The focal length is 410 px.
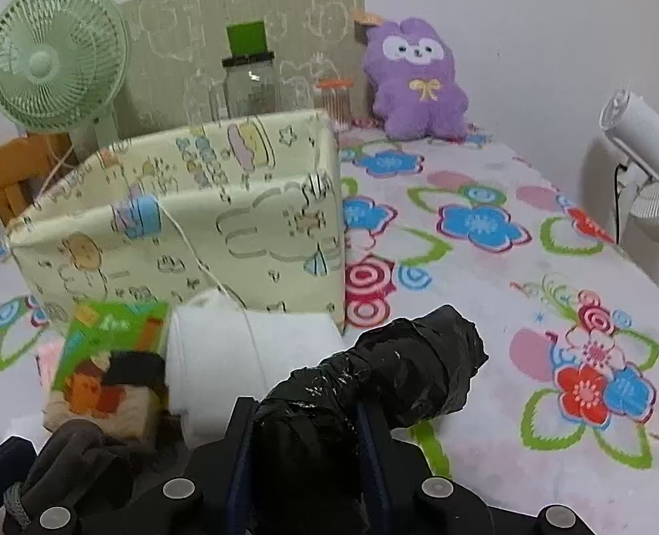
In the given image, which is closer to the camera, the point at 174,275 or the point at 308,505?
the point at 308,505

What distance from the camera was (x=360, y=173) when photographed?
43.9 cm

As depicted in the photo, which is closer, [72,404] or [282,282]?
[72,404]

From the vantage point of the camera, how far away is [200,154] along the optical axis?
310mm

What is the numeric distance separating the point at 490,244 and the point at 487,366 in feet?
0.420

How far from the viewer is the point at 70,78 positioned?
390 mm

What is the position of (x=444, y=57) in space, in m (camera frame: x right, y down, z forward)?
(0.167, -0.306, 0.524)

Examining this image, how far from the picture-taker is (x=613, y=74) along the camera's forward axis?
1.983ft

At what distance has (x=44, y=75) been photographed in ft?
1.220

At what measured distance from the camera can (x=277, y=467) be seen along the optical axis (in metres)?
0.095

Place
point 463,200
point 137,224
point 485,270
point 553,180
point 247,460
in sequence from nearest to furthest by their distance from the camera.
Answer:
point 247,460 < point 137,224 < point 485,270 < point 463,200 < point 553,180

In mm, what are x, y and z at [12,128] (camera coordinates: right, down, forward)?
(-603, -289, 589)

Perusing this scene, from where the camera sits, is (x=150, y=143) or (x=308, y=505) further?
(x=150, y=143)

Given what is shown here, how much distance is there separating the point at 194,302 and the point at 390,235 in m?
0.183

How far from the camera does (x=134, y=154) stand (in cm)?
30.6

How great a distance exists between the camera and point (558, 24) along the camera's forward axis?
56.2 centimetres

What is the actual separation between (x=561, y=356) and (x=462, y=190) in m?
0.226

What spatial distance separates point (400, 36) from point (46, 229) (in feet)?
1.776

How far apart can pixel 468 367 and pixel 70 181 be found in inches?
11.10

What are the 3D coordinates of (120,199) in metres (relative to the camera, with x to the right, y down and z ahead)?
(-0.175, -0.061, 0.313)

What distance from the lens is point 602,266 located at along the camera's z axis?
0.876 ft

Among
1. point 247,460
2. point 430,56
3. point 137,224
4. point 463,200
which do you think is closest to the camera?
point 247,460

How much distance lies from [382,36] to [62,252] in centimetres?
53.3
